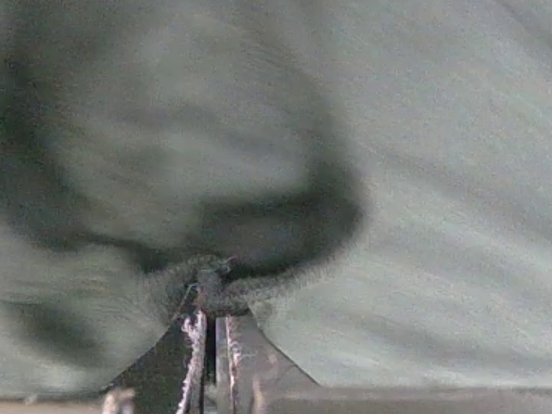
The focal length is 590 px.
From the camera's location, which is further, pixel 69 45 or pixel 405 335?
pixel 405 335

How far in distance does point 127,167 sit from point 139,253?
24 millimetres

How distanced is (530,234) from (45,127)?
133 millimetres

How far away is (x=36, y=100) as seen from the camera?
13.5cm

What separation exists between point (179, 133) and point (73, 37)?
0.033 m

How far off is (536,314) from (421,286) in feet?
0.136

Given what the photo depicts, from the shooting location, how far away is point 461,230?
0.163 metres

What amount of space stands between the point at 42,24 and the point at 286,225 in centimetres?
7.7

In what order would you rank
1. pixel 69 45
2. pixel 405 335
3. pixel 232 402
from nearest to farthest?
pixel 232 402 → pixel 69 45 → pixel 405 335

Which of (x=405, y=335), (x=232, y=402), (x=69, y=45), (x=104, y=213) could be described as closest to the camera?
(x=232, y=402)

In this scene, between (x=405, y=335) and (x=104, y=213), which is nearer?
(x=104, y=213)

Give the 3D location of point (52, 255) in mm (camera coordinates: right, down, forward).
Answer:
(-60, 13, 153)

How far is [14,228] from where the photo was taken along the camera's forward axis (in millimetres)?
148

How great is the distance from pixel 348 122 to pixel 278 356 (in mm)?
68

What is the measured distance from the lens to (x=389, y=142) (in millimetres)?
149

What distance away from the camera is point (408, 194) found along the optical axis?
0.155 meters

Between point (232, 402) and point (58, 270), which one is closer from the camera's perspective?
point (232, 402)

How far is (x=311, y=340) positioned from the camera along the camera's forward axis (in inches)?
6.85

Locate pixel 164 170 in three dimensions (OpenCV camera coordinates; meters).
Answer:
(-0.028, -0.009, 0.147)

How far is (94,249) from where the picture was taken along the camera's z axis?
15.3cm

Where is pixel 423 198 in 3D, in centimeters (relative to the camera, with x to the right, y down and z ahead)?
(3.8, -0.2, 15.6)

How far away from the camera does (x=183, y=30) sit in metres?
0.132

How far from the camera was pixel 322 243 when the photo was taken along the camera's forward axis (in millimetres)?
158
